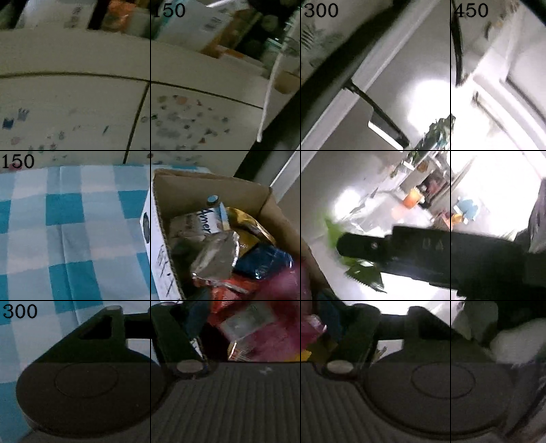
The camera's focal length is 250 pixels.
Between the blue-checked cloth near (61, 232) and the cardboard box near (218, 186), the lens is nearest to the blue-checked cloth.
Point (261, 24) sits 35.7cm from the camera.
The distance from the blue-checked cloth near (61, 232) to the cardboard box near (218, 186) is 21.4cm.
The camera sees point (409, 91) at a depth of 48.6cm.
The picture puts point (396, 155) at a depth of 80.8cm.
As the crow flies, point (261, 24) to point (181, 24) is 20.3cm.
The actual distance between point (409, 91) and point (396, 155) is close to 35.0cm.
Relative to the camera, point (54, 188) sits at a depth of 25.0cm.
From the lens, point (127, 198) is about 31.9cm away.
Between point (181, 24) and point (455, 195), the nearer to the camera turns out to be point (181, 24).
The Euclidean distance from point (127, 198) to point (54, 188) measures 11.3cm.
